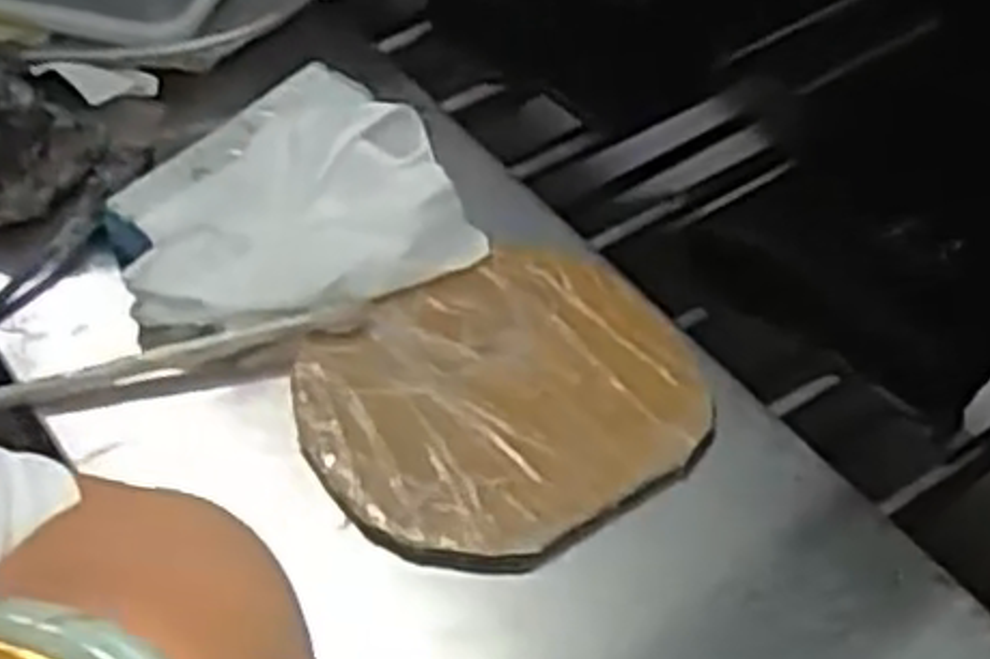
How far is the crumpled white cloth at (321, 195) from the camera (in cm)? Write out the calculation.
Edges: (123, 276), (444, 170)
Real size ≈ 14.7 cm
Size in the image = √((444 − 123)² + (276 − 170)²) = 338 px
Focal length ≈ 1430 px
Distance = focal length × real size / size in the image = 1430 × 14.7 / 338 = 62.2 cm
